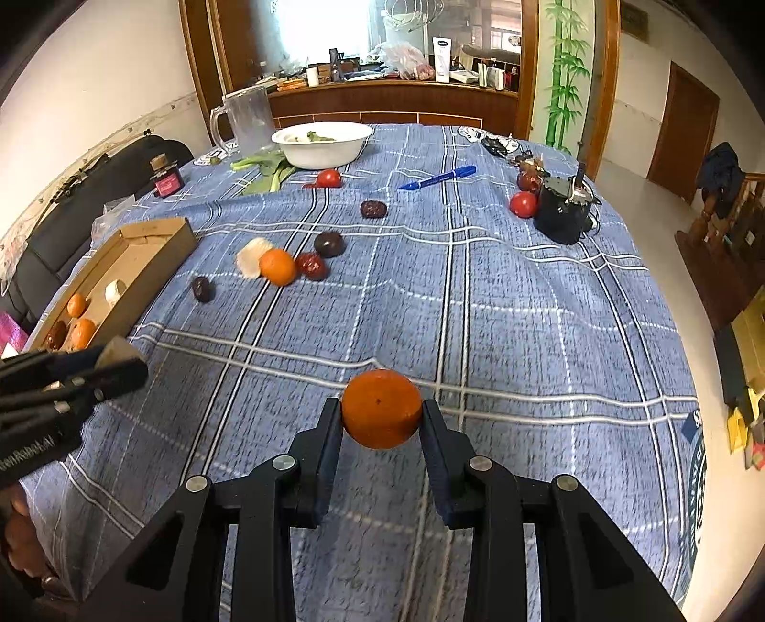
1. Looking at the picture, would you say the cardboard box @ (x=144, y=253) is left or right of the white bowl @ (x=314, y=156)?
left
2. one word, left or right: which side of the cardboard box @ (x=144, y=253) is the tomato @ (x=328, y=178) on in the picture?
right
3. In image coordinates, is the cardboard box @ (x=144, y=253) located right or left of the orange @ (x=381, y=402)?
left
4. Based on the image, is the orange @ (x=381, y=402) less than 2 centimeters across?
No.
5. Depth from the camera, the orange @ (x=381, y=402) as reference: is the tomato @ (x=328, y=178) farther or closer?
farther
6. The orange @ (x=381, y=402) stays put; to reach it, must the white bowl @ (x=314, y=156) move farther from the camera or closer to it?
closer
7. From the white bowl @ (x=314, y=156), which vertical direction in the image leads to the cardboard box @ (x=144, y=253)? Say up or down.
down
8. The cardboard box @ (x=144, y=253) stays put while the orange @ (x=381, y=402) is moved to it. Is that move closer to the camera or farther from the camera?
farther
